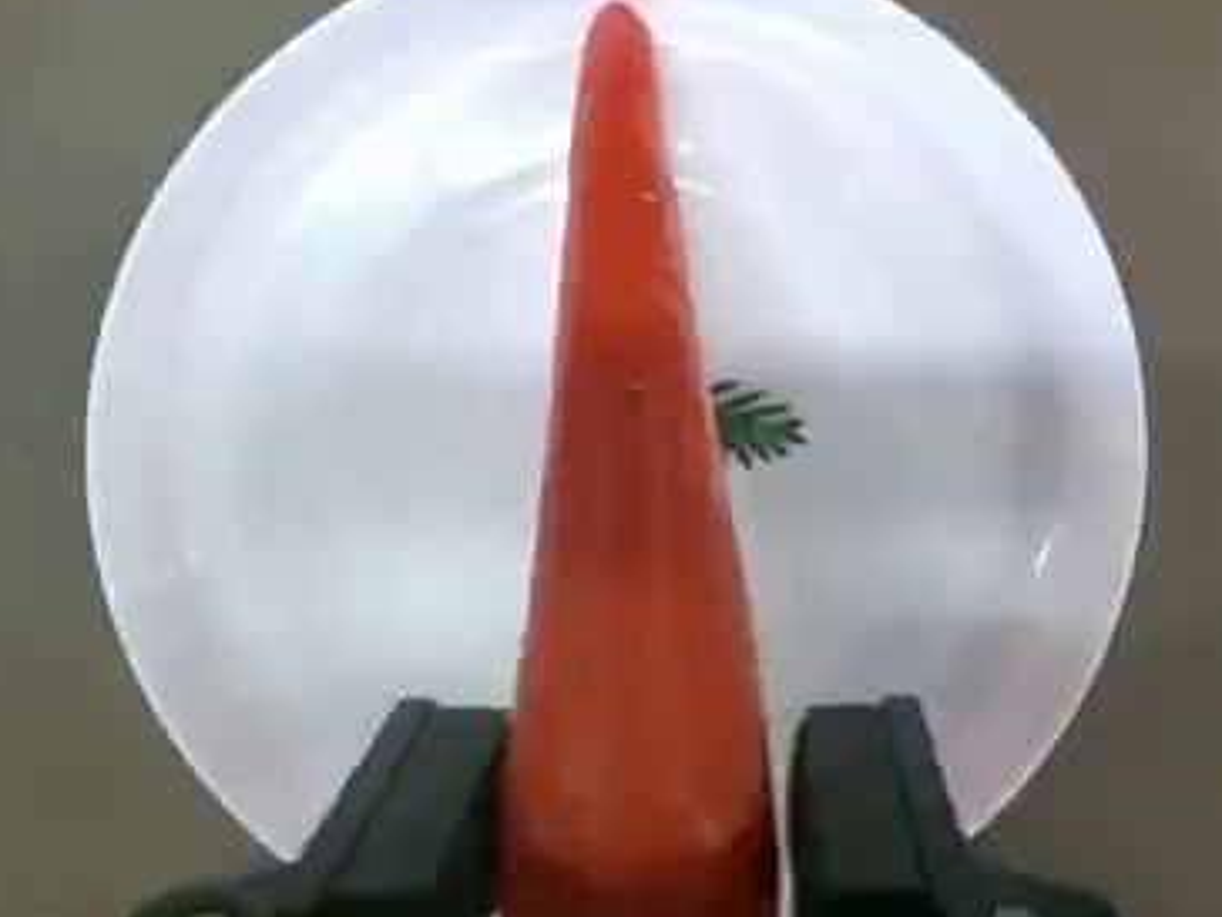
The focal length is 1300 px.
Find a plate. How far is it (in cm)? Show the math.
Position in the image: (323, 344)
Edges: (88, 406), (1134, 365)
Size in pixels = √((1134 − 88)² + (406 − 365)²) = 1047 px
Physical size ≈ 18.3 cm
Depth = focal length × physical size ÷ size in pixels = 1300 × 18.3 ÷ 1047 = 22.7 cm
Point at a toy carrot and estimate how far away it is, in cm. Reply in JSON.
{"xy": [639, 824], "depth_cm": 11.4}
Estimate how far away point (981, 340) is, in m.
0.243
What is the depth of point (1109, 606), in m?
0.239
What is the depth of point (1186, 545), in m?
0.257
